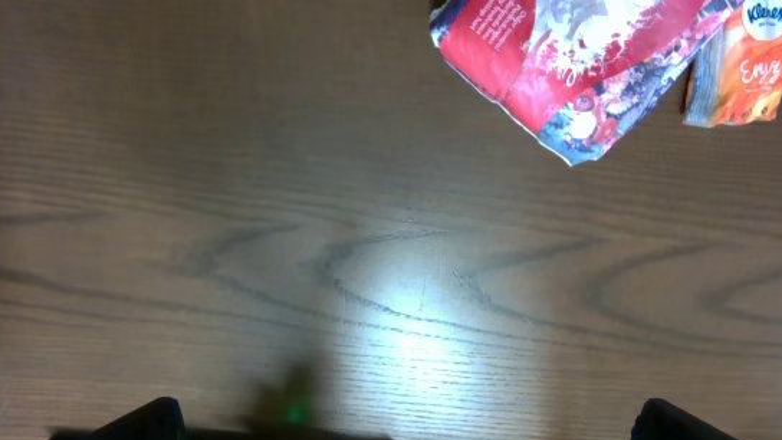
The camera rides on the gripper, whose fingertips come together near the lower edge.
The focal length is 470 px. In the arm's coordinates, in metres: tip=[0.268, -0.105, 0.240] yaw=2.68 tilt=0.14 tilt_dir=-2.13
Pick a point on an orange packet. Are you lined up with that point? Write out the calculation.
Orange packet: at (742, 62)
Going straight down, the gripper lands at: (400, 195)
Error right in the image: about 0.197 m
Error up in the image: about 0.088 m
Image right, in the arm's axes = (cos(yaw), sin(yaw)) = (cos(2.68), sin(2.68)) = (-0.895, 0.445)
Image up, in the arm's axes = (-sin(yaw), cos(yaw)) = (-0.445, -0.895)
Move = error right * image right + error up * image up = 0.197 * (-0.895, 0.445) + 0.088 * (-0.445, -0.895) = (-0.215, 0.009) m
Goal = tip + move = (0.268, -0.105) + (-0.215, 0.009) = (0.053, -0.096) m
Length of the move = sqrt((-0.215)^2 + 0.009^2) = 0.215 m
Lined up (within 0.02 m)? 0.215 >= 0.02, so no
